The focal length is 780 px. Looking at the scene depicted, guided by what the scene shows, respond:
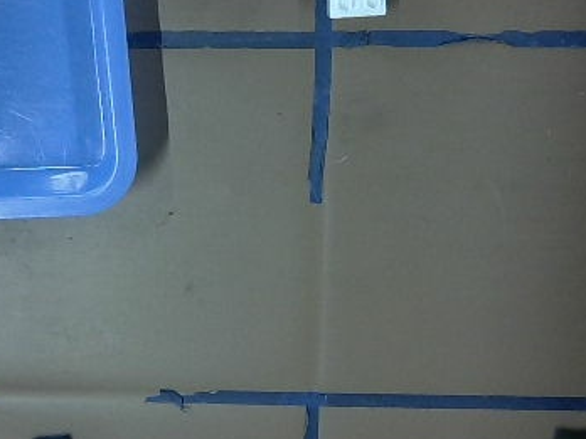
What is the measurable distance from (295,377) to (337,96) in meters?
0.192

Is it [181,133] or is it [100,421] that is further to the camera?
[100,421]

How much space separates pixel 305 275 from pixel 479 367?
13.2 centimetres

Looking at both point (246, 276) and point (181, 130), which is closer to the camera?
point (181, 130)

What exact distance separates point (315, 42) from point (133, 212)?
15.7cm

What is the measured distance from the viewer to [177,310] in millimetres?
518

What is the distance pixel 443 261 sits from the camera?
50.9cm

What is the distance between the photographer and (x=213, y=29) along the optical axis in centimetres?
46.1

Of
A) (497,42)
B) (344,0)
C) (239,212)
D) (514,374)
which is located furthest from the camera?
(514,374)

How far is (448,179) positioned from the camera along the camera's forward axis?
1.615 feet

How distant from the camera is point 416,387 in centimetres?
53.7

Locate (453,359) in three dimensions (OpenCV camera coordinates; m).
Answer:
(0.106, 0.092, 0.531)

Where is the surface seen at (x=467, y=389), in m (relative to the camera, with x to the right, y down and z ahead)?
(0.116, 0.113, 0.538)

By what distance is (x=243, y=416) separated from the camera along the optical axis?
0.542 m

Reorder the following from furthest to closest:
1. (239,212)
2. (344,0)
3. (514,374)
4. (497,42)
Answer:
(514,374), (239,212), (497,42), (344,0)

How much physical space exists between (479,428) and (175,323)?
0.709 ft

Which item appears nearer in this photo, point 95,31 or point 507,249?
point 95,31

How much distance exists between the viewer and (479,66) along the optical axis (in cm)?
47.0

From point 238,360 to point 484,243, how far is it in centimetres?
17.8

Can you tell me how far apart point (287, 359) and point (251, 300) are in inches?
1.90

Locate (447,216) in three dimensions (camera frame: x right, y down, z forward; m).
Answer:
(0.097, -0.002, 0.500)

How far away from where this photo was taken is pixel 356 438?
0.548 meters

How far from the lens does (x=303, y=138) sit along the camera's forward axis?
483 millimetres
